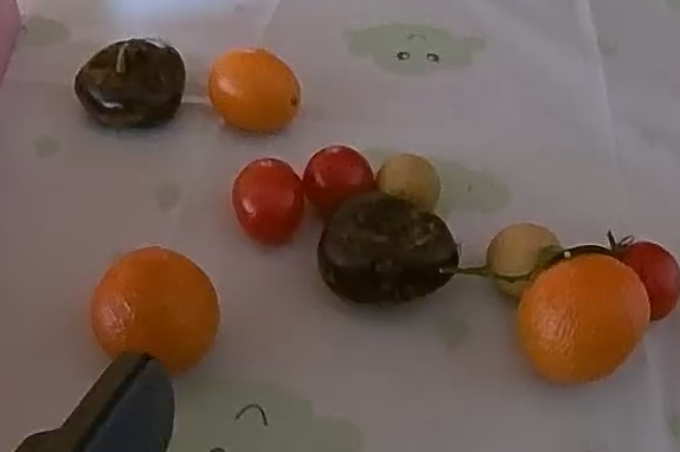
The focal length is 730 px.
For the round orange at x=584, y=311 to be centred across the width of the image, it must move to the left.
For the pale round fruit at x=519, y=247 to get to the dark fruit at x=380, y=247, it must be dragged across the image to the left.
